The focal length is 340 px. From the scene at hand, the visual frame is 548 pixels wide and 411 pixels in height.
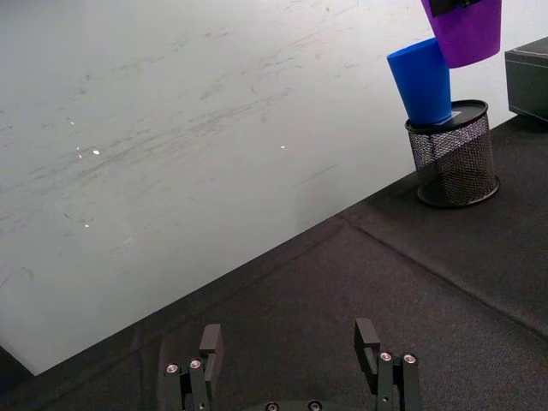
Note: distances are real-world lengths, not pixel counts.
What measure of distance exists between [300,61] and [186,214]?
0.374 m

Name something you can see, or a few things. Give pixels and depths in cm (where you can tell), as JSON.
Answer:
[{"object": "purple cup", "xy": [467, 29], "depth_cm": 29.0}, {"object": "blue cup", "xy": [421, 81], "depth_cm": 34.6}, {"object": "mesh holder", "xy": [453, 154]}]

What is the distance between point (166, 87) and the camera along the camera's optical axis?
0.593 m

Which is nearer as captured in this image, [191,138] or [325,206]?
[191,138]

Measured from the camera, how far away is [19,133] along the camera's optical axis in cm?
54.8

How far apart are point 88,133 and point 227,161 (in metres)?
0.247

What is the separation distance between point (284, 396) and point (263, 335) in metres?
0.069

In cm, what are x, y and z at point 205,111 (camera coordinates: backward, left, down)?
(-62.4, 13.0, -16.4)

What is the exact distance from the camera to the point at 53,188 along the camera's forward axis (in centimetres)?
58.7

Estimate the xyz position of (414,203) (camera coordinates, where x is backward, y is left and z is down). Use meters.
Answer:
(-0.415, -0.172, 0.004)

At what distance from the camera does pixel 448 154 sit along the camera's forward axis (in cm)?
35.5

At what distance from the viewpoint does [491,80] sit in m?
0.801

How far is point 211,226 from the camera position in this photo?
696 millimetres

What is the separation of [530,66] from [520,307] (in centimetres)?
36.8

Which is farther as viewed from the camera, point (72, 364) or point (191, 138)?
point (191, 138)

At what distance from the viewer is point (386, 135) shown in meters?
0.758

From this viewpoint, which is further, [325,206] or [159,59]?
[325,206]

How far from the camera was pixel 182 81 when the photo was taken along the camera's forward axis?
598mm
